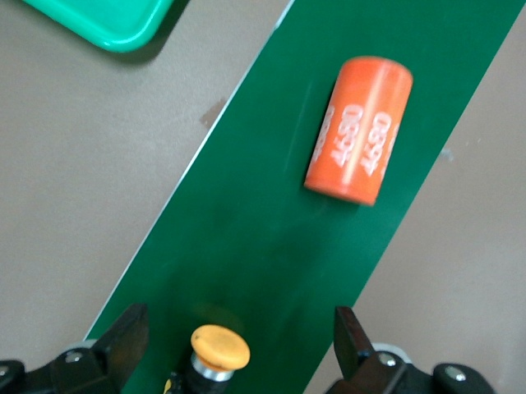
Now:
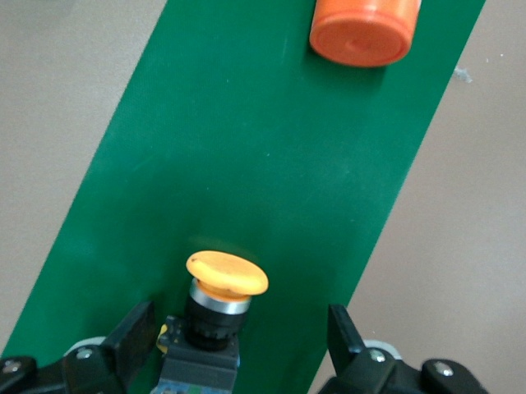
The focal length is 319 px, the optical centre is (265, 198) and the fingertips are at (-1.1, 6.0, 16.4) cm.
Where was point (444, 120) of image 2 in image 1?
[428, 189]
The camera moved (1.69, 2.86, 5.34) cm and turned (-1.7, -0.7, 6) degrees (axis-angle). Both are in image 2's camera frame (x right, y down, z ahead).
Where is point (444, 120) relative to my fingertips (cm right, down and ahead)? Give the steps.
Same point in image 1: (428, 189)
Lens distortion: small
Corrected for the turn = (428, 189) rotated by (1.7, 0.7, -6) degrees = (431, 162)
Disparity in y = 162 - 120 = 42 px
Pixels from centre = 162 - 198 = -36 px
Depth = (focal length * move down - pixels from centre * move ahead) / disparity = (319 * 2.86 - (-36) * 5.34) / 42 = (912.34 - (-192.24)) / 42 = 1104.58 / 42 = 26.3 cm
Right of the camera ≈ 15.0 cm
Down from the camera ≈ -6.5 cm
Offset = (right, down, depth) - fingertips = (15.0, -6.5, 26.3) - (-1.1, 6.0, 16.4) = (16.1, -12.5, 9.9) cm
Is that point where the fingertips would close? no
